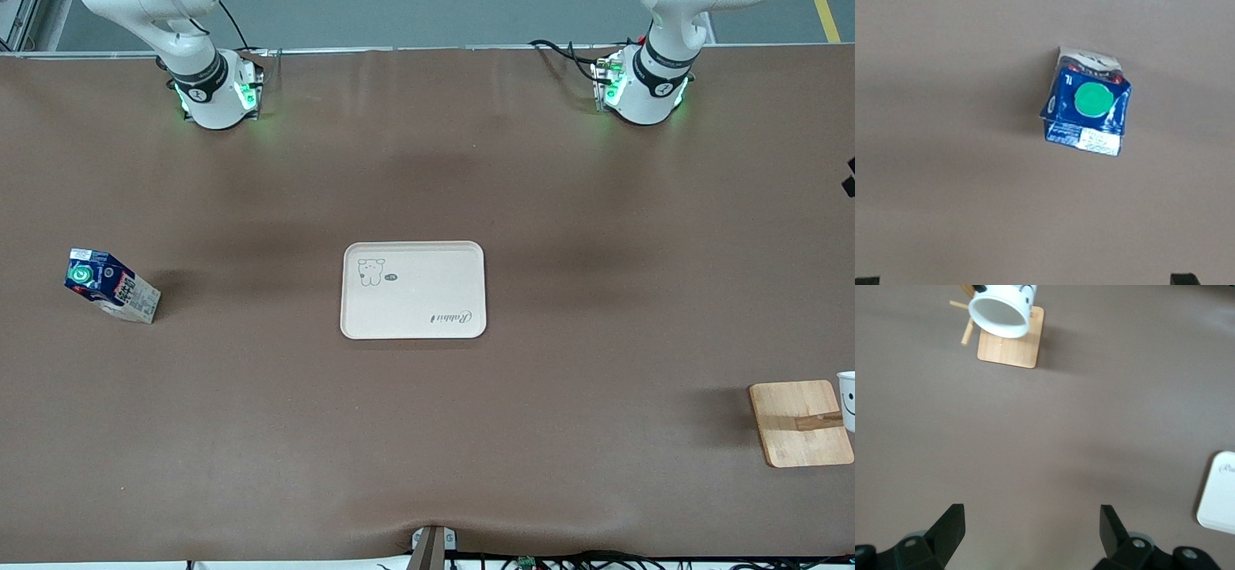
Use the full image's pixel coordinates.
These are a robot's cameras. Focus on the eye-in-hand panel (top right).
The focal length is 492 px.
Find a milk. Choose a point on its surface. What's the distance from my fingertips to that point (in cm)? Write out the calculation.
Where the fingertips would meet: at (1026, 282), depth ~ 16.4 cm
Milk: at (1088, 102), depth ~ 46.0 cm
Forward = object depth - fingertip depth = 46.0 - 16.4 = 29.6 cm
Right of the fingertips ~ 3.9 cm
Down from the fingertips ~ -6.1 cm
Total distance = sqrt(forward**2 + right**2 + down**2) = sqrt(29.6**2 + 3.9**2 + (-6.1)**2) = 30.5 cm
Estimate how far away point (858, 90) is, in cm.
64.2
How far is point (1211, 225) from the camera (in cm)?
68.9
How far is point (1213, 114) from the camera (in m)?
0.660
